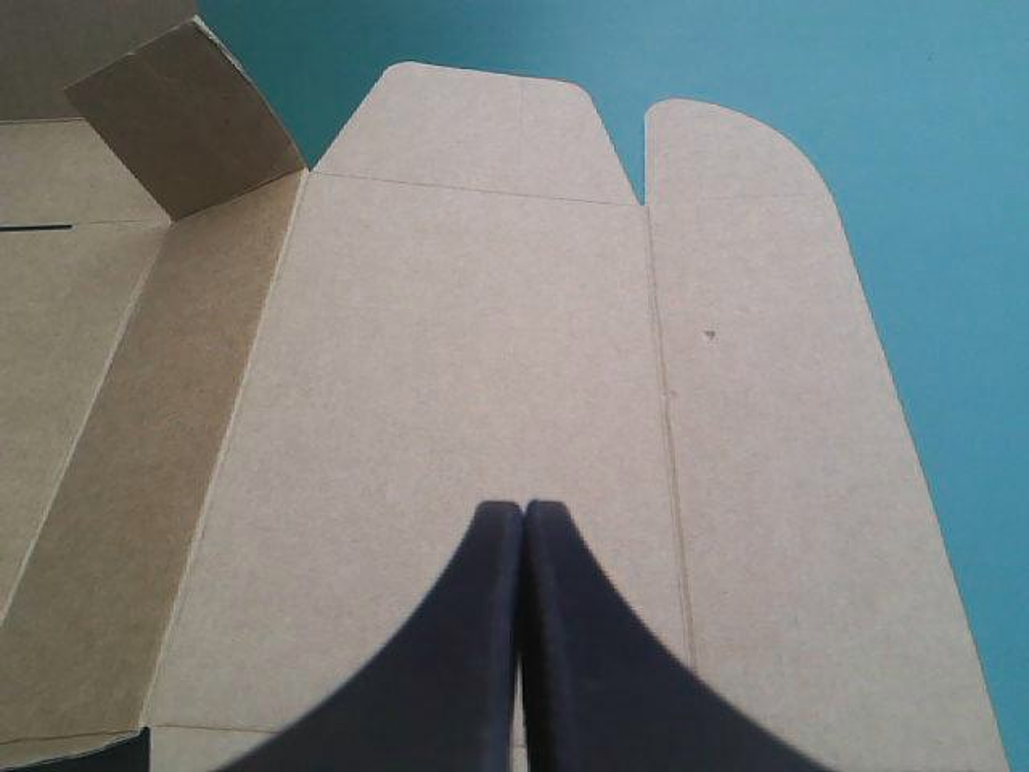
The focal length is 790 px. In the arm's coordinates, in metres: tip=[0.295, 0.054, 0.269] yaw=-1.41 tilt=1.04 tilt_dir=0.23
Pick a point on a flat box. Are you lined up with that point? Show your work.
Flat box: at (467, 354)
Spot straight below the gripper: below the picture
Offset right in the picture: about -0.040 m
Offset up in the picture: about 0.172 m
Picture right, in the arm's axes = (cos(yaw), sin(yaw)) = (cos(-1.41), sin(-1.41)) = (0.160, -0.987)
Picture up, in the arm's axes = (-sin(yaw), cos(yaw)) = (0.987, 0.160)
Move = offset right * picture right + offset up * picture up = -0.040 * (0.160, -0.987) + 0.172 * (0.987, 0.160) = (0.163, 0.067) m
Target = tip + move = (0.295, 0.054) + (0.163, 0.067) = (0.458, 0.121) m
Length of the move = sqrt(0.163^2 + 0.067^2) = 0.176 m
Lined up (within 0.02 m)? 0.176 >= 0.02, so no
